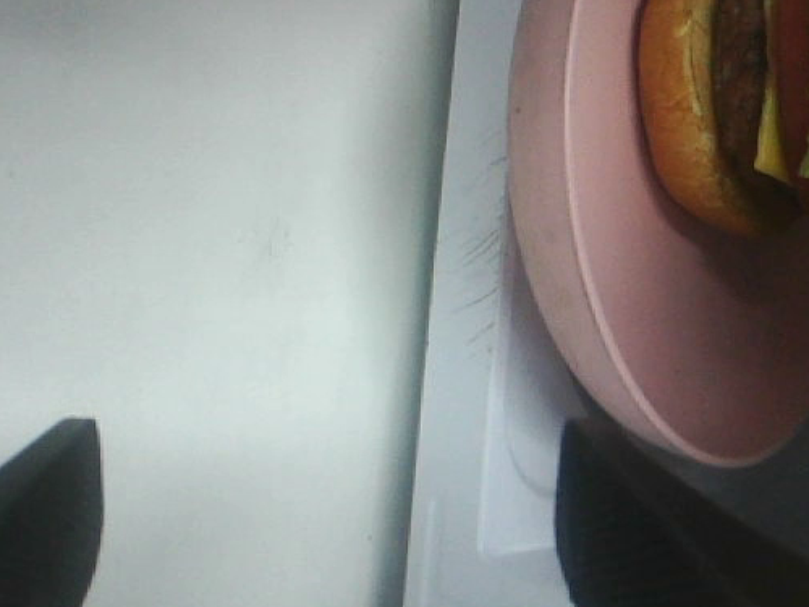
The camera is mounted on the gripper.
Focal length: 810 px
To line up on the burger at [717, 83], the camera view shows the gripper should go up.
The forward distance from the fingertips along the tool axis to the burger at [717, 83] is 16.8 cm.
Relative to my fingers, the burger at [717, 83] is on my right.
